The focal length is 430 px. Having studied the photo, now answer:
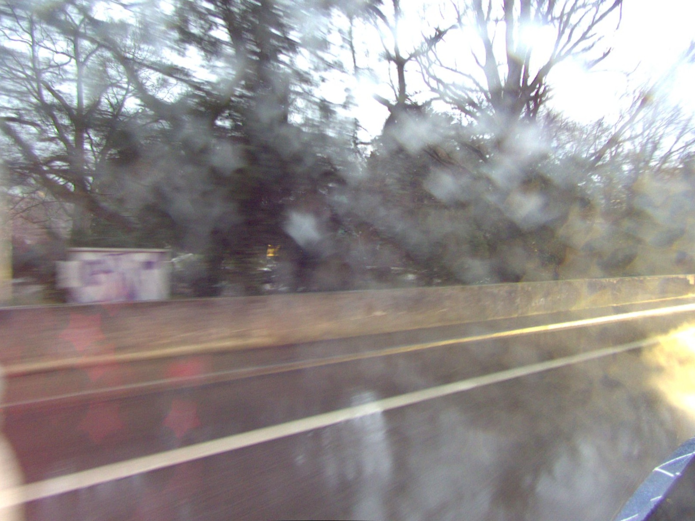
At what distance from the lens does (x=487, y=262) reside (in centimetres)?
1153

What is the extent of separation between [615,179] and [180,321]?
69.7 ft

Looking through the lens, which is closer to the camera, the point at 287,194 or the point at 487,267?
the point at 287,194

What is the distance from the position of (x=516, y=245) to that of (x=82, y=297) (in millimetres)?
11256

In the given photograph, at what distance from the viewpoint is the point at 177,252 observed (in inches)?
449

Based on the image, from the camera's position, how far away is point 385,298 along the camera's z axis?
831cm

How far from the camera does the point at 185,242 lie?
25.1ft

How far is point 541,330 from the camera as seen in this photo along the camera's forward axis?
9.46 m

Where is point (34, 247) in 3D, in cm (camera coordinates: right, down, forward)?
(-813, -33, 1075)

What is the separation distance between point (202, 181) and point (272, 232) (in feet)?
5.11

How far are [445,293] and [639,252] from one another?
42.8 ft

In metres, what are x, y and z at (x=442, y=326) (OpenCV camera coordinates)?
(1.97, 1.32, 9.10)

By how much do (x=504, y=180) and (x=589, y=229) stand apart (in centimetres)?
499

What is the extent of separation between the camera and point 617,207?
17.9 meters

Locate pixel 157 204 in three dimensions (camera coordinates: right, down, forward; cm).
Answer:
(-351, -99, 776)

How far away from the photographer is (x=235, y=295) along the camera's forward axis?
684 centimetres

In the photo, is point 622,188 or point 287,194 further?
point 622,188

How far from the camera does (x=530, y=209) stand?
12.5 m

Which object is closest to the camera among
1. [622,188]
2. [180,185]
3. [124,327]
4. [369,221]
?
[124,327]

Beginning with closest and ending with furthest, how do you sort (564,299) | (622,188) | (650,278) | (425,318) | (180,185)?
(180,185) → (425,318) → (564,299) → (650,278) → (622,188)

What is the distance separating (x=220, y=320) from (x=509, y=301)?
718cm

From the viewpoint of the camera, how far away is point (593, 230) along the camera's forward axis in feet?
50.9

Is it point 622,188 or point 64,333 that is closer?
point 64,333
